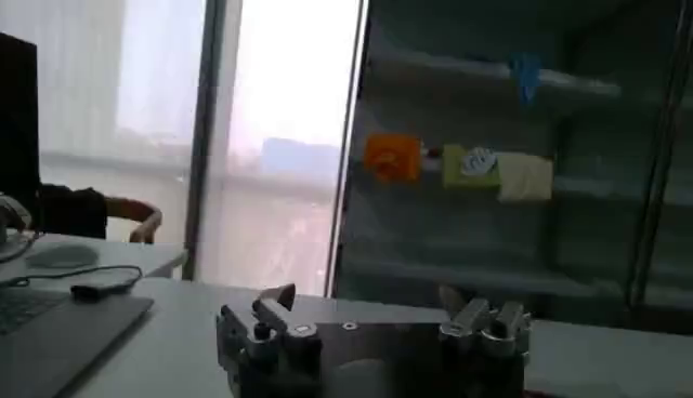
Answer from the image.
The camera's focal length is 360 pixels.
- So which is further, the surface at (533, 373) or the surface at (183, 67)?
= surface at (183, 67)
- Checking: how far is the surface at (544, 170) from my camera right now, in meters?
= 1.19
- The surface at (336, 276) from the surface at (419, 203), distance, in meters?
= 0.62
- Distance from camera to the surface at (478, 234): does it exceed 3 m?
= No.
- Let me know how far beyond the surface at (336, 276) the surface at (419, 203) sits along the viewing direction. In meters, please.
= 0.47
